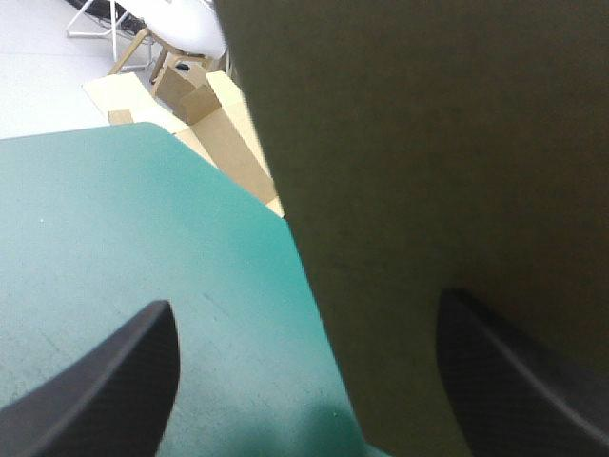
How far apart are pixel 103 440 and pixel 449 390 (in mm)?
76

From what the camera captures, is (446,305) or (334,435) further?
(334,435)

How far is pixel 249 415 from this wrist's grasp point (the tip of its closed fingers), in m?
0.417

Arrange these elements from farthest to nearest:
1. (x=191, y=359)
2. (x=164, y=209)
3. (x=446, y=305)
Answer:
(x=164, y=209)
(x=191, y=359)
(x=446, y=305)

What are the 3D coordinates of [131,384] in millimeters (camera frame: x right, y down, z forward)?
(-33, 35, 91)

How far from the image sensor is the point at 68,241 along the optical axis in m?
0.564

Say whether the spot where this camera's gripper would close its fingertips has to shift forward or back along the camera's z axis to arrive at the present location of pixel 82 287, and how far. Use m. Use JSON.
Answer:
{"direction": "forward", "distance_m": 0.402}

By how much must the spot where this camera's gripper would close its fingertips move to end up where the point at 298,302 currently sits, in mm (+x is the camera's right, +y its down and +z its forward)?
(-5, 113, 579)

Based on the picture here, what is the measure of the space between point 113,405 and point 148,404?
0.057 ft

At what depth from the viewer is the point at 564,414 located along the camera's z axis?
0.066m

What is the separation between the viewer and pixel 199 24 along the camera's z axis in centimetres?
234.9

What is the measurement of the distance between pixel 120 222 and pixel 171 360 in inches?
22.30

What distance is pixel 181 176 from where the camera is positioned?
824 mm

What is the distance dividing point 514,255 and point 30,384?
0.433m

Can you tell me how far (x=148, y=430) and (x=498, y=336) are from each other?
7.3 cm

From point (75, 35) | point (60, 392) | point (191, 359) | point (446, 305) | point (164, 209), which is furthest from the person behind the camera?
point (75, 35)

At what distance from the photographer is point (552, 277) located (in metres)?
0.108

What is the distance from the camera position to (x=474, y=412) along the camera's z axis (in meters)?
0.099

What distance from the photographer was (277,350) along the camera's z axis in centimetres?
59.1

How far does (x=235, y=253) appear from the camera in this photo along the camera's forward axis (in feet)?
2.351

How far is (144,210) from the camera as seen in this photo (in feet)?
2.247

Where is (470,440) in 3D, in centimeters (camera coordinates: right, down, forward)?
(3.6, 5.1, 10.2)

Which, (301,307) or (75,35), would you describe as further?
(75,35)

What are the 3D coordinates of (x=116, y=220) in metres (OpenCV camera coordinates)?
(-0.248, 0.021, 0.637)

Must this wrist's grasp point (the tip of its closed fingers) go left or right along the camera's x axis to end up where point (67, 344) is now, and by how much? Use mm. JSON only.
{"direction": "left", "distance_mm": 227}

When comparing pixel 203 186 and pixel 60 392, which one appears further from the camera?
pixel 203 186

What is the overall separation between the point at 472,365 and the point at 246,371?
0.475m
